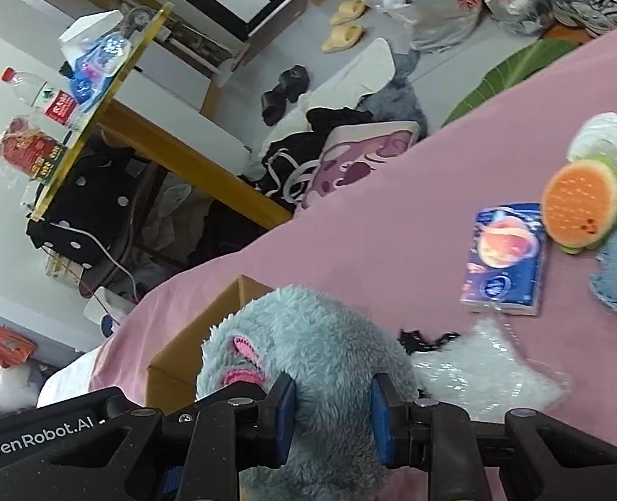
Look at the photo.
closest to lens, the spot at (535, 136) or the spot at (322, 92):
the spot at (535, 136)
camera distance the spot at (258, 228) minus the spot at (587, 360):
105.7 centimetres
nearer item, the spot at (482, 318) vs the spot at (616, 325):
the spot at (616, 325)
